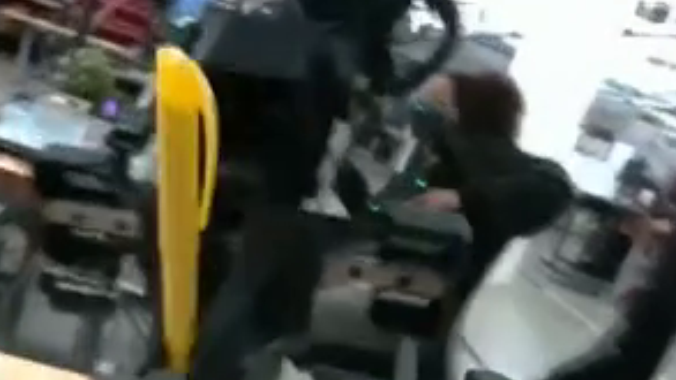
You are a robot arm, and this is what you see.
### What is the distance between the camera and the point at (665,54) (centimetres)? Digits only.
528

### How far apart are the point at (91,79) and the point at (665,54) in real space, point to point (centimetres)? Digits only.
421

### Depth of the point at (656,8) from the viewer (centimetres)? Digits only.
524

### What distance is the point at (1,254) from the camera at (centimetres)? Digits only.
226

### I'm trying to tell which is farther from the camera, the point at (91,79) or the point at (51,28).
point at (51,28)

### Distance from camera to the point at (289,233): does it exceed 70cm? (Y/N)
N.

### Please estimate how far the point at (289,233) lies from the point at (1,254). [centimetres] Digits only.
221

